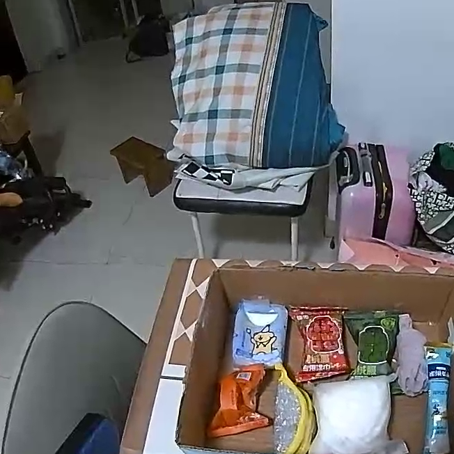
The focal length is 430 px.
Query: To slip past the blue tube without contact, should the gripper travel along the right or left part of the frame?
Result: left
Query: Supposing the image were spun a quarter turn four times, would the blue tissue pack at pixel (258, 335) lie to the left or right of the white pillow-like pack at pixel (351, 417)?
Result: left
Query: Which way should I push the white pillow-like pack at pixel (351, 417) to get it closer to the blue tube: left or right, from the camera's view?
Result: right
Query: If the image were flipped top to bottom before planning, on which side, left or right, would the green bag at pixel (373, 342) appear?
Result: right
